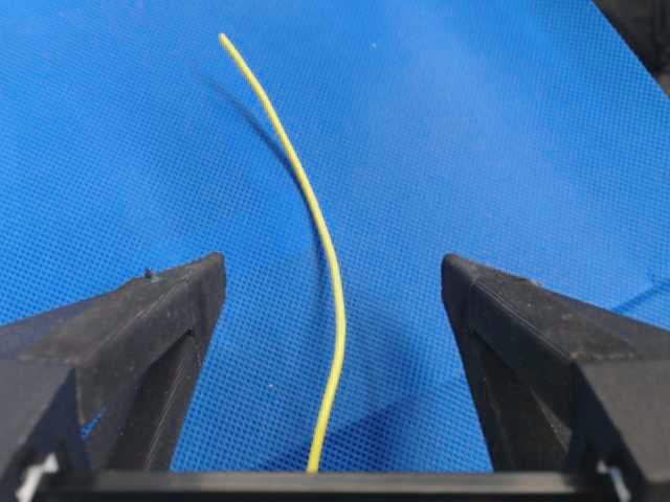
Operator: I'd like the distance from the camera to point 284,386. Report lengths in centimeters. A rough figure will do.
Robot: About 17 centimeters.
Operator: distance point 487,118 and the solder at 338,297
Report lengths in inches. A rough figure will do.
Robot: About 3 inches.
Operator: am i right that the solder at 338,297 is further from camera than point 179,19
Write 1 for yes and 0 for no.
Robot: 0
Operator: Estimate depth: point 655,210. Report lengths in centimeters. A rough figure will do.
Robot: About 21 centimeters.
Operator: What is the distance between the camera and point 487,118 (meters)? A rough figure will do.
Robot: About 0.22 meters.
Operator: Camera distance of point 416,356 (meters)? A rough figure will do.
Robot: About 0.18 meters.
